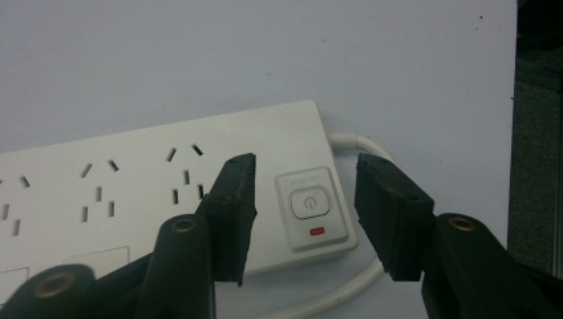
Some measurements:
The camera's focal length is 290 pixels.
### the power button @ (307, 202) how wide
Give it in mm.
18mm

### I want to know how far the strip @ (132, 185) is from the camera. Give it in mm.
147mm

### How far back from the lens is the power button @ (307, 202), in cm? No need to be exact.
14cm

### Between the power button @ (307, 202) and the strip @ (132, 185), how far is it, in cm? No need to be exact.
9cm

